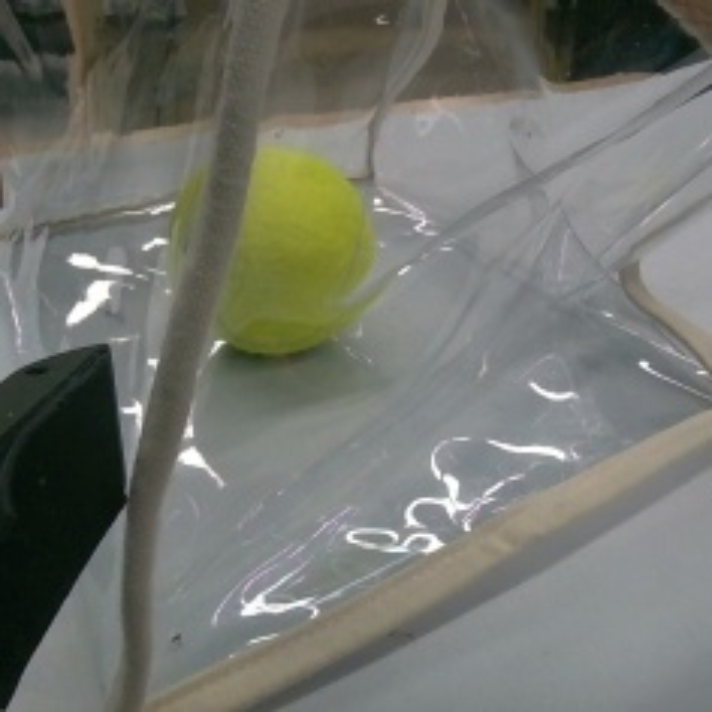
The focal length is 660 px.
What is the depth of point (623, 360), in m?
0.239
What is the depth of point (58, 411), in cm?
7.7
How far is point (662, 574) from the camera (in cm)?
16.3
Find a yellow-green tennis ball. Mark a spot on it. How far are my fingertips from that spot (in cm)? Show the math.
Where the fingertips would meet: pixel (406, 405), depth ≈ 11.4 cm
Yellow-green tennis ball: pixel (309, 248), depth ≈ 20.0 cm
Ahead = object depth − fingertip depth = 20.0 − 11.4 = 8.6 cm
Right of the fingertips ≈ -2.2 cm
Down from the fingertips ≈ -4.2 cm
Straight-line distance = √(ahead² + right² + down²) = √(8.6² + (-2.2)² + (-4.2)²) = 9.8 cm
